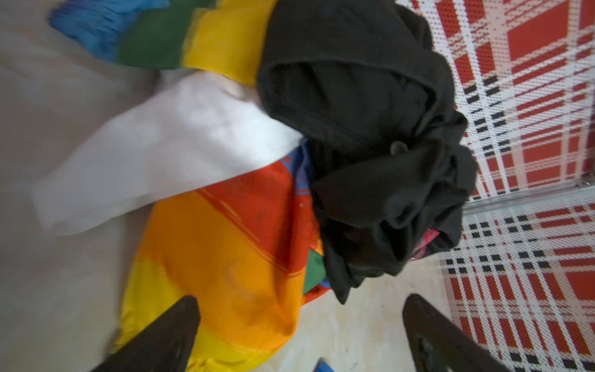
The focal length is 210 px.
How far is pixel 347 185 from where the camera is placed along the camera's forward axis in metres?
0.127

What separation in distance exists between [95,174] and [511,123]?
762 millimetres

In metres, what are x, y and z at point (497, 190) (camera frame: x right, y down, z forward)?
(0.685, 0.014, 0.722)

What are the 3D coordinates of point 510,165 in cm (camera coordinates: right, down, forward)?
(63.1, -5.6, 62.5)

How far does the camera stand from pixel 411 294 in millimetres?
92

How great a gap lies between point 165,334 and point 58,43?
0.210 m

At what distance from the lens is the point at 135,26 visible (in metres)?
0.164

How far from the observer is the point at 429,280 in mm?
626

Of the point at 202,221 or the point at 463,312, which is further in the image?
the point at 463,312

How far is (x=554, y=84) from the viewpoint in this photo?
42.2 centimetres

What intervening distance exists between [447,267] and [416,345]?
0.898 meters

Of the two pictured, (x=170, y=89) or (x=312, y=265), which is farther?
(x=312, y=265)

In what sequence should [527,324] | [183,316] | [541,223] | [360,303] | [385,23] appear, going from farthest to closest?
[541,223]
[527,324]
[360,303]
[385,23]
[183,316]

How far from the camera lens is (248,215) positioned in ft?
0.479

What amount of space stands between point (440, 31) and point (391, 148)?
0.379 metres

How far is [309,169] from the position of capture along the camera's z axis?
162mm

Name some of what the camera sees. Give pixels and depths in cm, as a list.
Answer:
- rainbow cloth (223, 254): 13.8 cm
- white cloth (176, 155): 14.0 cm

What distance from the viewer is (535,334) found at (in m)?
0.590
